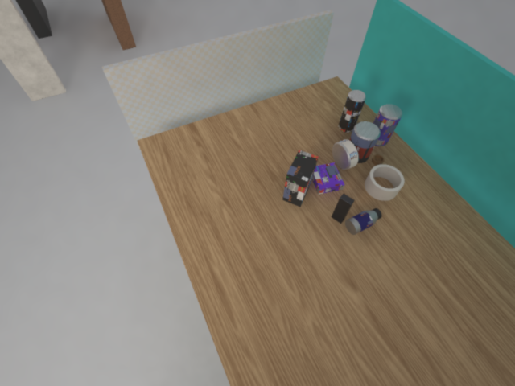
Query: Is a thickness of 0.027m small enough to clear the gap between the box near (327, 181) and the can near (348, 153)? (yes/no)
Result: No
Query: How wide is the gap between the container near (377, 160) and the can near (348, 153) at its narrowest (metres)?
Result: 0.072
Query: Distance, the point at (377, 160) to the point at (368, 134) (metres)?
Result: 0.123
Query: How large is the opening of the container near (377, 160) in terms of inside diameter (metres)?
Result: 0.026
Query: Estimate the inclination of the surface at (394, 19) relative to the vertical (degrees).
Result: 0
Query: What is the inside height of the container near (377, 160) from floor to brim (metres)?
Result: 0.010
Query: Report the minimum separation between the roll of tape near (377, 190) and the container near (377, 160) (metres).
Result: 0.033
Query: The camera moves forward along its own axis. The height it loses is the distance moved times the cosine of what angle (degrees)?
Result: 34
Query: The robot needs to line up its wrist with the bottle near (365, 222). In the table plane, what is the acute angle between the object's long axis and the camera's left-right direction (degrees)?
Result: 28
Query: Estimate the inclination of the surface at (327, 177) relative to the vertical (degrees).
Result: 90
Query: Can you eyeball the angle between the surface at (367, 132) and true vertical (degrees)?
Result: 90
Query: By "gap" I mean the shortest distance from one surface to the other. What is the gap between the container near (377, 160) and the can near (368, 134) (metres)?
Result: 0.011
